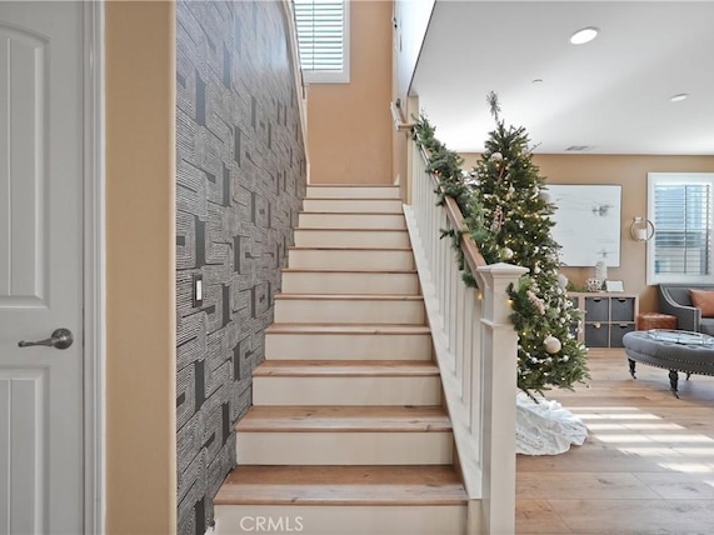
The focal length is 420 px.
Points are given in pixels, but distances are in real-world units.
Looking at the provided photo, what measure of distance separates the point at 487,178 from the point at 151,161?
96.6 inches

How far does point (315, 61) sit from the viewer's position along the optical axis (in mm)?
5624

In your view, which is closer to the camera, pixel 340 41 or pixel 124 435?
pixel 124 435

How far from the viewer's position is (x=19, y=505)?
1.27 metres

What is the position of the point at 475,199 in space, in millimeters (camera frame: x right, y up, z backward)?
(589, 339, -2073)

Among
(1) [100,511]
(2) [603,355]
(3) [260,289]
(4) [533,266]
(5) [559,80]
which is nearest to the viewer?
(1) [100,511]

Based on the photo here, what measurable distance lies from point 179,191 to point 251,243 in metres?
0.86

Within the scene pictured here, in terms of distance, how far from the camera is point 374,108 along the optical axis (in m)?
5.63

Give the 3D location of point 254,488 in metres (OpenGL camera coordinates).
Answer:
(-0.43, -0.91, -1.73)

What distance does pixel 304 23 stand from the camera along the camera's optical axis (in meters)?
5.57

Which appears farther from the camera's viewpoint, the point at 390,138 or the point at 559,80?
the point at 390,138

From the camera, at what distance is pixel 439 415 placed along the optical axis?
206cm

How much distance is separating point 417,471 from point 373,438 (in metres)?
0.24

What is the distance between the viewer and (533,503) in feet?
6.97

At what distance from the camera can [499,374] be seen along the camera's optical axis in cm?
156

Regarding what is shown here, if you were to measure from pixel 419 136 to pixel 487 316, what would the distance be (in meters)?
1.55

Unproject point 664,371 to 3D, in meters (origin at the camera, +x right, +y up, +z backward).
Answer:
(3.39, -1.15, -4.62)

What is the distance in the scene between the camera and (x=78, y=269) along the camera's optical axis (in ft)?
4.12

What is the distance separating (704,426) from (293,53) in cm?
432

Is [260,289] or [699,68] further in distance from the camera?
[699,68]

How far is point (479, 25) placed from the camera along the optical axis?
280 centimetres

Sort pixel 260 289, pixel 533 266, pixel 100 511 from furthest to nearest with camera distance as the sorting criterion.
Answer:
pixel 533 266
pixel 260 289
pixel 100 511

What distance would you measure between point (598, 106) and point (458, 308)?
11.5ft
